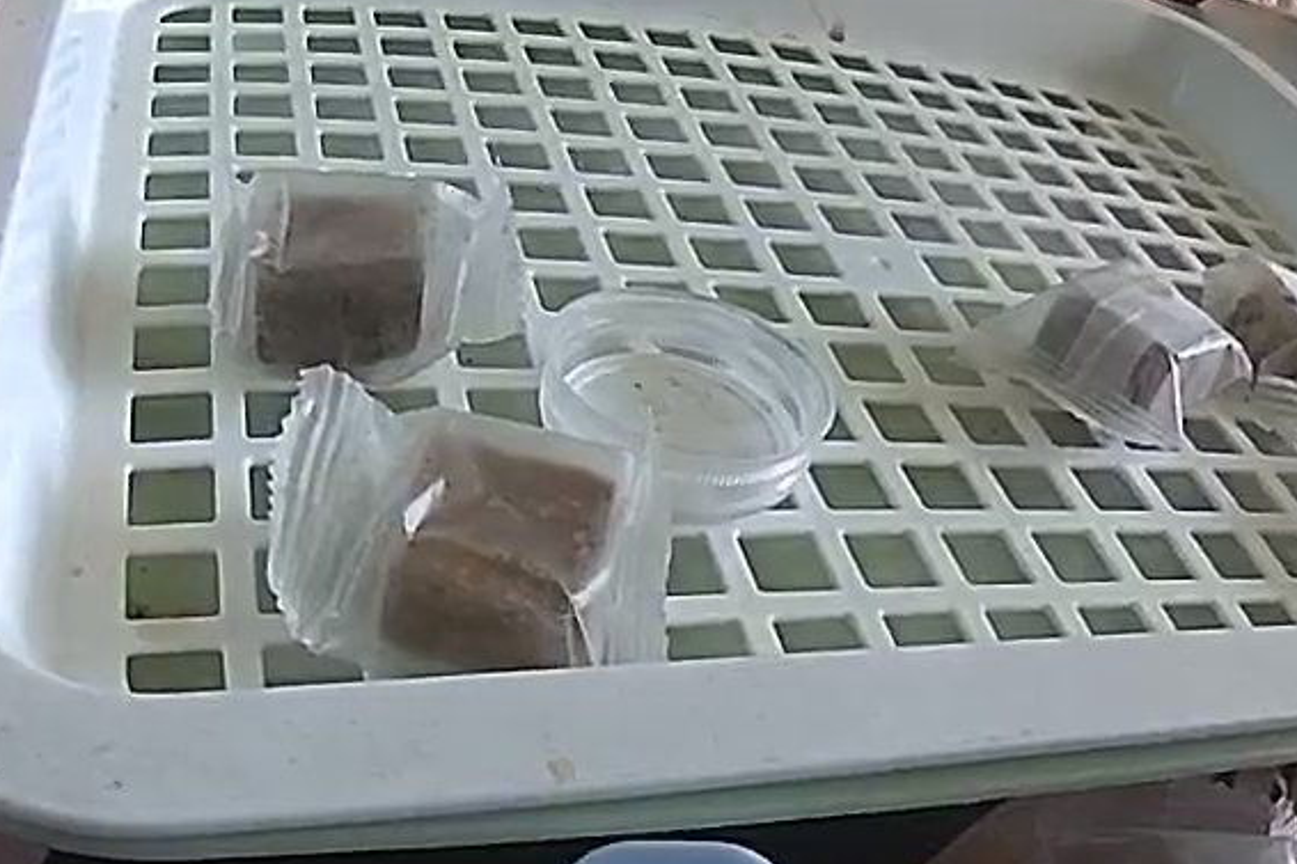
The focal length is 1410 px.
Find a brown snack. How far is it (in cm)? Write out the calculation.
Pixel: (347, 266)
Opposite edges: (248, 276), (427, 283)
Apparent size = sqrt((427 - 248)**2 + (283 - 276)**2) = 179 px
Physical size ~ 2.4 cm
Depth = focal length * physical size / apparent size = 1410 * 2.4 / 179 = 18.9 cm
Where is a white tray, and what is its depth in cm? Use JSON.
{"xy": [869, 143], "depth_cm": 29.3}
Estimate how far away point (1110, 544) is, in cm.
20.8
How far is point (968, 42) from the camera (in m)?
0.34
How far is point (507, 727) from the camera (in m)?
0.12
